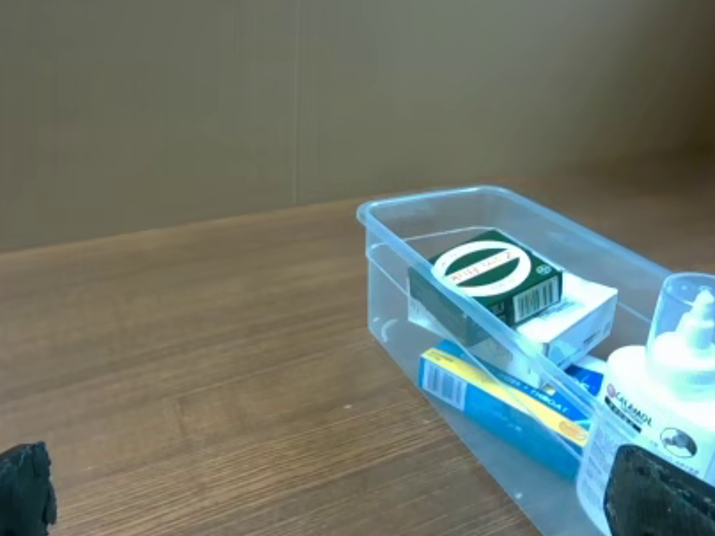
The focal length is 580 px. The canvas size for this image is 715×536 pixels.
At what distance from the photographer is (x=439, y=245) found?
1.473ft

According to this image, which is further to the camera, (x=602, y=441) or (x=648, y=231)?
(x=648, y=231)

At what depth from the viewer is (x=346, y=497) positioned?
309mm

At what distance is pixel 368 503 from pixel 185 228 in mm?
394

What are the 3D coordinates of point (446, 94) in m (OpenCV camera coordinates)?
(0.103, -0.204, 0.684)

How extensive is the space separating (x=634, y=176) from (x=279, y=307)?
55.9 cm

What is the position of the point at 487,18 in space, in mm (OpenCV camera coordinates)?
(147, -284, 661)

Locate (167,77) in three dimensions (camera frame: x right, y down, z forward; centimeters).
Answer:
(-18.1, -18.1, 53.9)

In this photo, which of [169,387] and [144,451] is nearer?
[144,451]

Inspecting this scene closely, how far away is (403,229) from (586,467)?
0.20 meters

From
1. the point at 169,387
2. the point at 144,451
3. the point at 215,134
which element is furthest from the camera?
the point at 215,134

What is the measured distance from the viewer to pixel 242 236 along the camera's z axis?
1.935 ft

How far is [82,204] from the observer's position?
55.8 centimetres

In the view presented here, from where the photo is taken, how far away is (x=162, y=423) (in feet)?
1.16

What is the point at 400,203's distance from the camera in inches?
16.48

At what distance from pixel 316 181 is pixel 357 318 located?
24.6cm

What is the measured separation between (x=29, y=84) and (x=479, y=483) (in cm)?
48.4

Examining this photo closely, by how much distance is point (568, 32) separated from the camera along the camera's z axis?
28.41 inches

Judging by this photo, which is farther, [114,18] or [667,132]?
[667,132]

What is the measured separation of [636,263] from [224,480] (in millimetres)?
275

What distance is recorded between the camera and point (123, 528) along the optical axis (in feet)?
0.94

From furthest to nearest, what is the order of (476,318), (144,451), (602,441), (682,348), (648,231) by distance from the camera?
(648,231)
(144,451)
(476,318)
(602,441)
(682,348)

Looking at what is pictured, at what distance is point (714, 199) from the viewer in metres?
0.72
